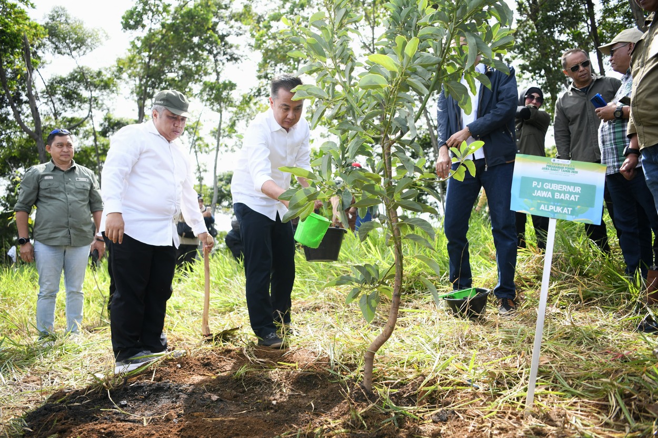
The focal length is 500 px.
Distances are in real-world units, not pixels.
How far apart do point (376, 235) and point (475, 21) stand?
12.9ft

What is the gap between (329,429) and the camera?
6.68 ft

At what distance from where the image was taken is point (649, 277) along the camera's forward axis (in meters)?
3.01

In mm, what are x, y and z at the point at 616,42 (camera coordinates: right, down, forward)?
(2027, -1248, 3496)

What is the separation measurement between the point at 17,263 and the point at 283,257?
788 cm

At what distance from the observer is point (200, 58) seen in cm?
1773

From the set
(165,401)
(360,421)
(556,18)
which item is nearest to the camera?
(360,421)

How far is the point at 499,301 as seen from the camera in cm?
343

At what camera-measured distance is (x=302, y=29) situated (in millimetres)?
2084

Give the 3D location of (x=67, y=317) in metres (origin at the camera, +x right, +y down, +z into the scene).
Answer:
(-2.34, 0.88, 4.42)

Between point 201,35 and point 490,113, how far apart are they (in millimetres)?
16020

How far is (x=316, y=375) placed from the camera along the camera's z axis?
2646 mm

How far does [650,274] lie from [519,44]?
9.18 metres

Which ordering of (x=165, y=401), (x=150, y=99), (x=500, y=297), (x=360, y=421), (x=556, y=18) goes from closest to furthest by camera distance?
(x=360, y=421)
(x=165, y=401)
(x=500, y=297)
(x=556, y=18)
(x=150, y=99)

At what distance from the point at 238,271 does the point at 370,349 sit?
3.97 m

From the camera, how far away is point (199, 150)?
23.0m

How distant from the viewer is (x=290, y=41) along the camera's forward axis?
2232 mm

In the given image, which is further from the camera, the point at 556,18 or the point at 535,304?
the point at 556,18

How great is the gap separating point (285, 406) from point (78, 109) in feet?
64.5

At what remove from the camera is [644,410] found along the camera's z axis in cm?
188

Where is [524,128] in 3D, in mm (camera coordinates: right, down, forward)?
(1884, -872, 4773)

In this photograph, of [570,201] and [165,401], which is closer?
[570,201]

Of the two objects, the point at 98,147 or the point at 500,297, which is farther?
the point at 98,147
